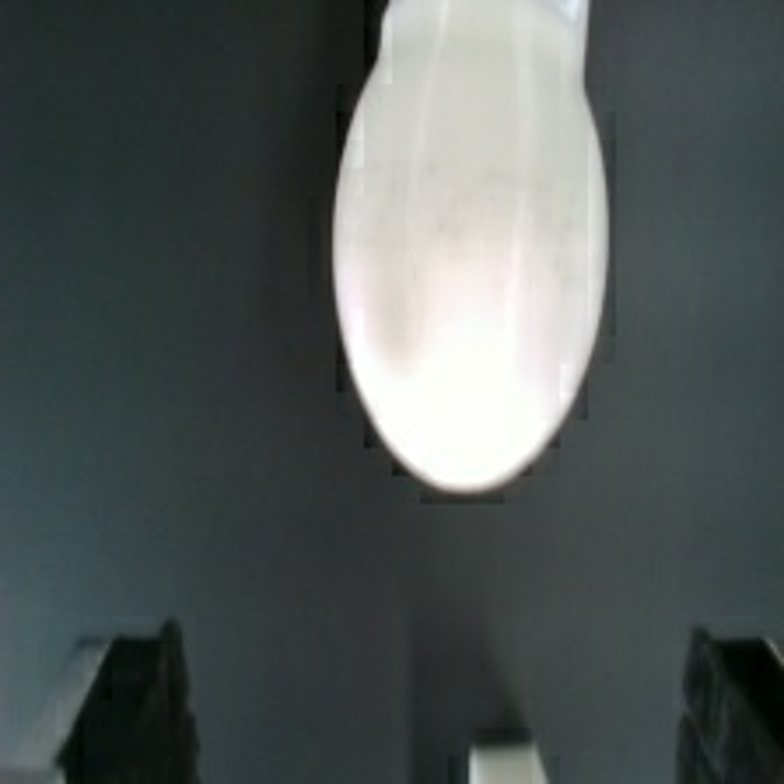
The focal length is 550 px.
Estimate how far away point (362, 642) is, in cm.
16.2
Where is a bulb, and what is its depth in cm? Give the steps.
Position in the image: (470, 236)
Edge pixels: (334, 246), (603, 246)
Apparent span = 603 - 334 = 269 px
Real span ≈ 5.3 cm
Depth = focal length * real span / apparent span = 550 * 5.3 / 269 = 10.8 cm
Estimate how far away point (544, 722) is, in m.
0.168
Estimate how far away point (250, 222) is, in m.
0.150
